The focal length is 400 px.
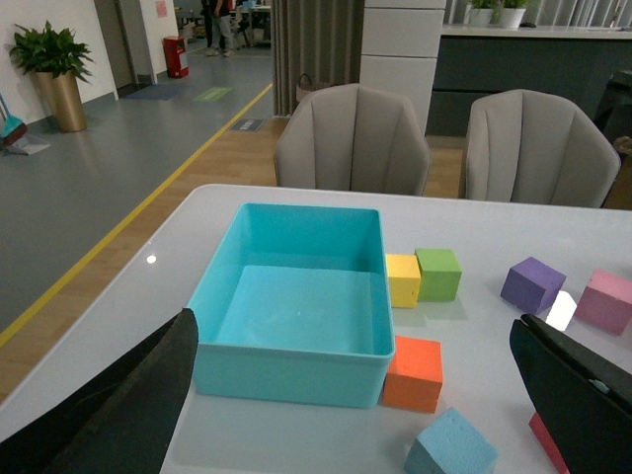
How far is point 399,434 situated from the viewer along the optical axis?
43.9 centimetres

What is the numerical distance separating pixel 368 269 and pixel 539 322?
1.972 ft

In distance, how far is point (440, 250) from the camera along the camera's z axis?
638 millimetres

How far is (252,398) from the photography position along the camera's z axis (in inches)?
18.50

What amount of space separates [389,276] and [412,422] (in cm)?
20.4

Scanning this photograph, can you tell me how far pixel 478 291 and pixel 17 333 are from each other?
5.640 ft

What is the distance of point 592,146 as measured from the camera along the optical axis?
3.210 feet

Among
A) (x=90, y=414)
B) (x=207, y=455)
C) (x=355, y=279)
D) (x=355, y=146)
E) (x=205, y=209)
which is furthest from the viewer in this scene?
(x=355, y=146)

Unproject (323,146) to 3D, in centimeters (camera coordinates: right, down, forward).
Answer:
(2.1, -25.0, 102.9)

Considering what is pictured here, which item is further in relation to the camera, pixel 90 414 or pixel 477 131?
pixel 477 131

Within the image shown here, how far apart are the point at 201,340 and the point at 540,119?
3.235ft

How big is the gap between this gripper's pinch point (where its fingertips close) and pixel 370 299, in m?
0.539

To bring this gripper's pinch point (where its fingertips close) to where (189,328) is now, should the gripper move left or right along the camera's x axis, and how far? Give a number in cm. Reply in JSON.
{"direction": "left", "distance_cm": 4.0}

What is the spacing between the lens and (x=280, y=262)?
2.334 feet

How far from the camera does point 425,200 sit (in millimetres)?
965

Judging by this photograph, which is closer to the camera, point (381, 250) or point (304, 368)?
point (304, 368)

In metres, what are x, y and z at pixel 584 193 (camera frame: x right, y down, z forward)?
(0.700, -0.129, 1.017)

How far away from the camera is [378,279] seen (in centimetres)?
57.2

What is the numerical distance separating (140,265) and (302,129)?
20.46 inches

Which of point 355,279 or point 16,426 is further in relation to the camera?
point 355,279

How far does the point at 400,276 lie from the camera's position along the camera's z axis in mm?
582

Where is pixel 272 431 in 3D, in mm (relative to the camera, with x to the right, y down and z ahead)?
(-49, 212, 441)

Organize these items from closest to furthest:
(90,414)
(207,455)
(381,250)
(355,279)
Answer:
(90,414) < (207,455) < (381,250) < (355,279)

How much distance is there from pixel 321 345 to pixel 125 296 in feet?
1.096

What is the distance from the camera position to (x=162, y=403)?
3.26 inches

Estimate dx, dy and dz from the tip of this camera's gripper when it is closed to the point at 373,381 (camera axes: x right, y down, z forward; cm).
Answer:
(5.4, 12.9, 32.3)

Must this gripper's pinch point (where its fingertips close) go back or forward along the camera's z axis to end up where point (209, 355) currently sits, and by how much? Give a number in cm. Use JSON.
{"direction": "forward", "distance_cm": 32.3}
